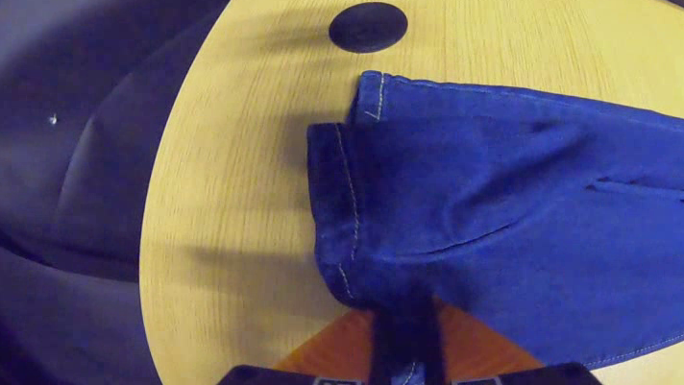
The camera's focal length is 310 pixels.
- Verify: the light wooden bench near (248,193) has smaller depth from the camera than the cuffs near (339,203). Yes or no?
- no
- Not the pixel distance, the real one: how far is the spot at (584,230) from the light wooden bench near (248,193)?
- 0.199 meters
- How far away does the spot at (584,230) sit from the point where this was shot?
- 0.126 meters
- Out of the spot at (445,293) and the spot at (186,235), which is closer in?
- the spot at (445,293)
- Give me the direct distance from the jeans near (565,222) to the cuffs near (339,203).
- 0.121 meters
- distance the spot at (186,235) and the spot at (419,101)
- 0.182 meters
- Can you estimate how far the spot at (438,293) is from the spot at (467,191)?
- 0.059 meters
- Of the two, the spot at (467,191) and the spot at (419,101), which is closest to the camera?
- the spot at (467,191)
